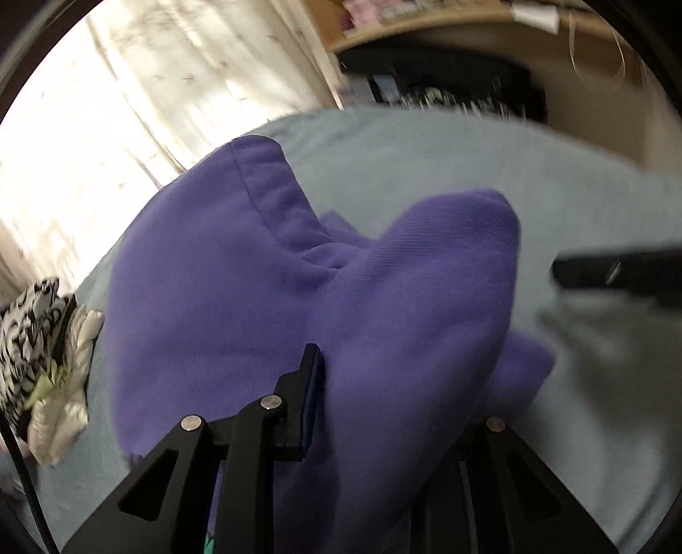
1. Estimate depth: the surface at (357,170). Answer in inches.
Roughly 11.8 inches from the viewpoint.
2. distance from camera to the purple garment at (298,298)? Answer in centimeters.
About 11.2 centimeters from the camera.
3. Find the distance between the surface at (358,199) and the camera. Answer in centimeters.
Maybe 25.0 centimeters.
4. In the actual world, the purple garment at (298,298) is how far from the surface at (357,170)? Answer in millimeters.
That's roughly 243 millimeters.
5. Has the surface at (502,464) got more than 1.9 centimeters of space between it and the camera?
Yes
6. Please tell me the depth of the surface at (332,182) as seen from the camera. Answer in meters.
0.299 meters, roughly.
